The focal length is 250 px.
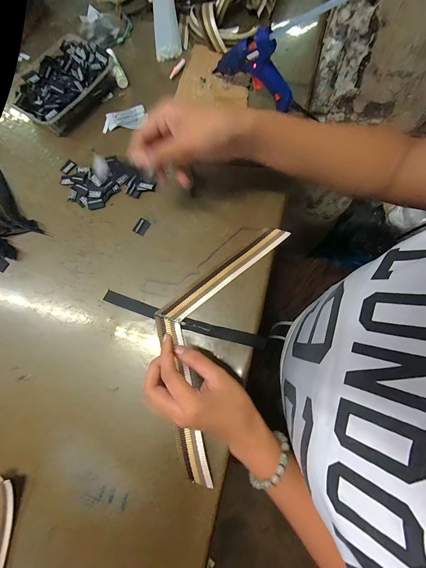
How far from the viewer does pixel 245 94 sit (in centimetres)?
42.4

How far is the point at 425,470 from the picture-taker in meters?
0.145

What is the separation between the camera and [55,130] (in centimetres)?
43.0

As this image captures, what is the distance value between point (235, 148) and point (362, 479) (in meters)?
0.307

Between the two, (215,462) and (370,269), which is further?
(215,462)

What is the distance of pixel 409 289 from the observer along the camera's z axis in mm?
186

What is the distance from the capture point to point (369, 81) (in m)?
0.413

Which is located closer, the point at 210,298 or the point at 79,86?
the point at 210,298

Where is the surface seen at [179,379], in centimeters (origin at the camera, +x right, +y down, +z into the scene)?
(-3.3, 9.3, 24.6)

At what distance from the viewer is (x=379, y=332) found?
0.194m

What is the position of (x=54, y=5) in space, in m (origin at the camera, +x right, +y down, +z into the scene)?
(-0.324, -0.567, 0.514)

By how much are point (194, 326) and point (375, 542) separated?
0.243m

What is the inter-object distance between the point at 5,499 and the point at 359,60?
30.25 inches

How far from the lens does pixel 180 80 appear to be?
444 millimetres

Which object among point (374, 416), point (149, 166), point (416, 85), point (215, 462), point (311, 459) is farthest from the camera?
point (416, 85)

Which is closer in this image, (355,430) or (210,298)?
(355,430)

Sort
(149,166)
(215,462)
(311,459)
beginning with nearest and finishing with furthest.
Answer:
(311,459) → (149,166) → (215,462)

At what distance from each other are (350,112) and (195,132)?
38.7cm

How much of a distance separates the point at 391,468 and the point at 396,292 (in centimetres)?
11.8

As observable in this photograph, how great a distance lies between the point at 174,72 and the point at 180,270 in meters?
0.363

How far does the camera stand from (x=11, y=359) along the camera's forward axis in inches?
13.51

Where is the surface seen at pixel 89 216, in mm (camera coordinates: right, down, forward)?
(-191, -104, 390)

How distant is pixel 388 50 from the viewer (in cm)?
36.8
